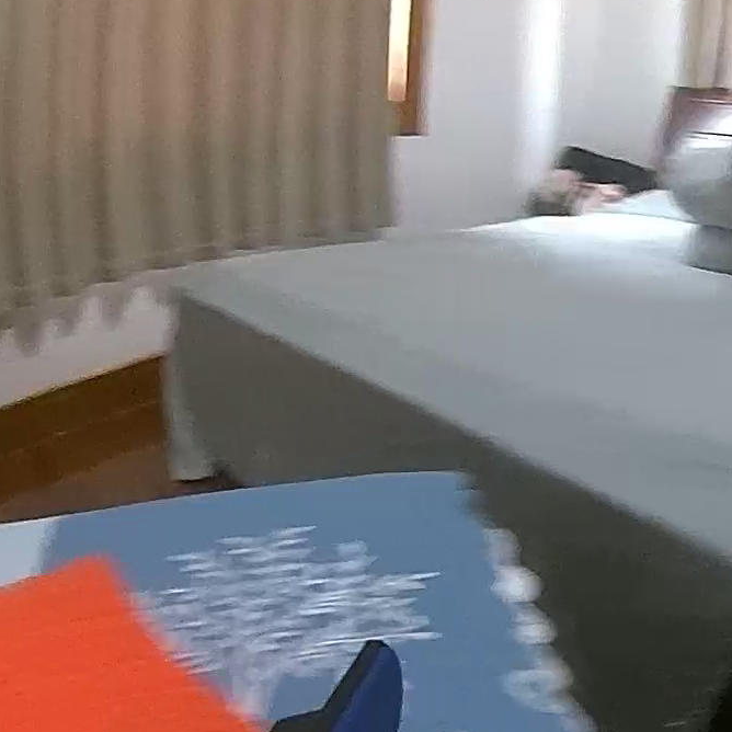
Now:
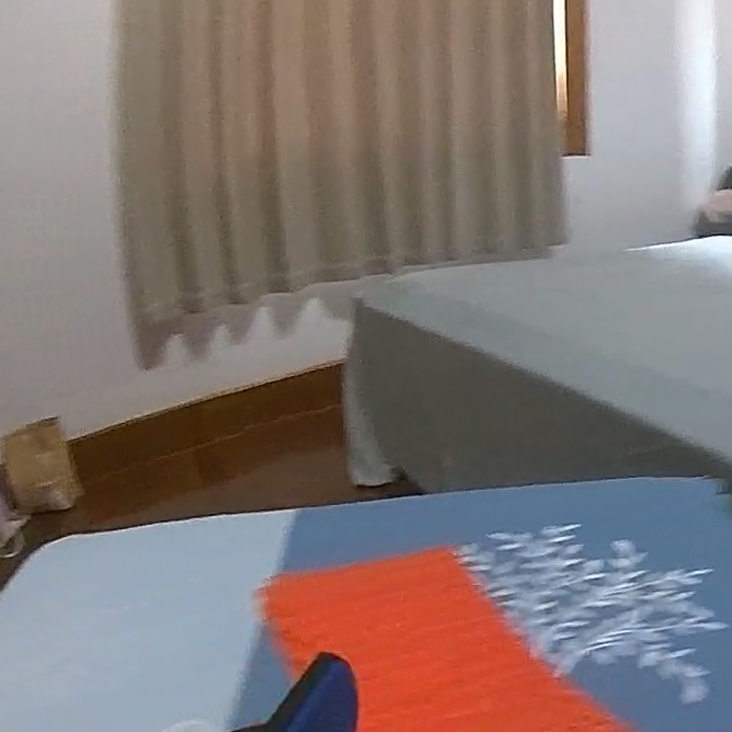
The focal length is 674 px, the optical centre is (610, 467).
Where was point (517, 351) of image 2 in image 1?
[317, 339]
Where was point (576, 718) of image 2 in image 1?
out of view
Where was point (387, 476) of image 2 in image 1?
[206, 470]
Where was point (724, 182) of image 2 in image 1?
[560, 162]
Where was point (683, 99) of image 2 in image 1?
[524, 79]
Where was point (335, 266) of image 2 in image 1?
[164, 254]
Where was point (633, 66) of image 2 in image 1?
[475, 45]
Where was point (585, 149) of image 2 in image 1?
[421, 129]
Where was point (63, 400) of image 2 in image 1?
out of view
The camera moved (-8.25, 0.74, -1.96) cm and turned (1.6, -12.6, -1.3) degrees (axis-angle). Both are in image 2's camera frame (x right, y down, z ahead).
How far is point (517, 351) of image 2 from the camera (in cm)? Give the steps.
Same point in image 1: (317, 339)
Lens distortion: too large to triangulate
Estimated depth ≈ 109.8 cm
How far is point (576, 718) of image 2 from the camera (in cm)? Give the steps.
Same point in image 1: out of view, so can't triangulate
Estimated depth ≈ 23.4 cm
